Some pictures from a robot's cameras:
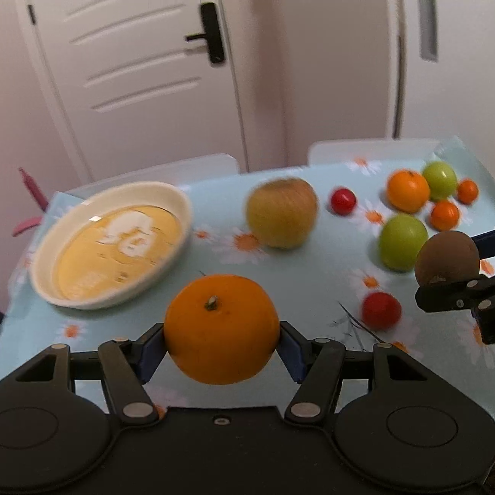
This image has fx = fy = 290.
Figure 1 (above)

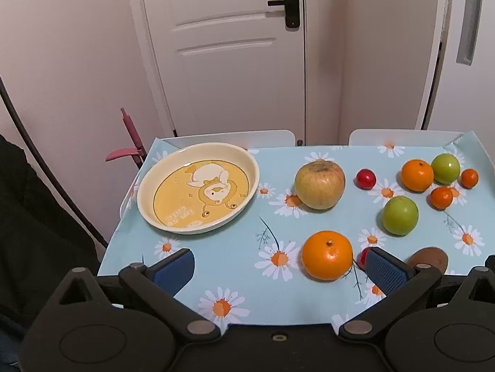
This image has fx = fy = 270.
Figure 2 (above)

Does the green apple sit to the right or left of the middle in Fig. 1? right
